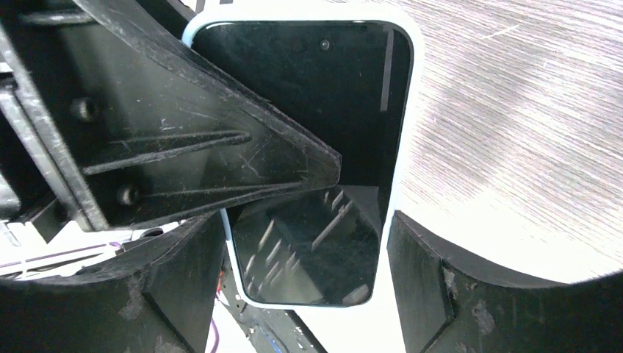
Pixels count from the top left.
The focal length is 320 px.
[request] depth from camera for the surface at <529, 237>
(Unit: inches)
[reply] Close to 9 inches.
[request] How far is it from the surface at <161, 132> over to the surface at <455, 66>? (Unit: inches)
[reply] Roughly 10 inches in a straight line.
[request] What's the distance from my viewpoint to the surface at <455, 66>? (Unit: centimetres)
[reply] Its depth is about 27 centimetres.
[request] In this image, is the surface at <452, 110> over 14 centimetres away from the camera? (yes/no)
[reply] yes
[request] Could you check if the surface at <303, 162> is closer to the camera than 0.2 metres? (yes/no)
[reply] yes
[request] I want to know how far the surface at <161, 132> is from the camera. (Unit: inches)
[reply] Close to 4 inches.
